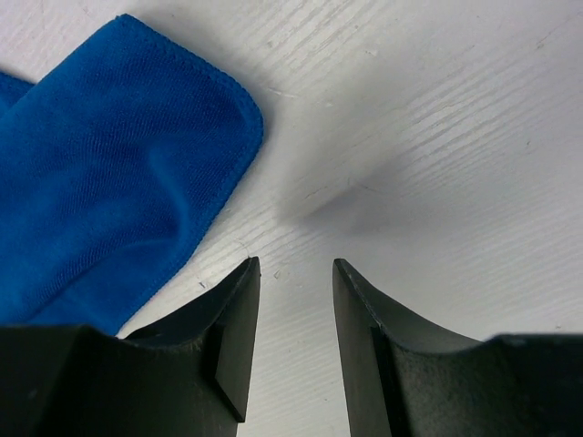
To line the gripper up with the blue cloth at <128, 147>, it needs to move 7.2 cm left.
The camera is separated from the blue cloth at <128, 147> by 15.3 cm.
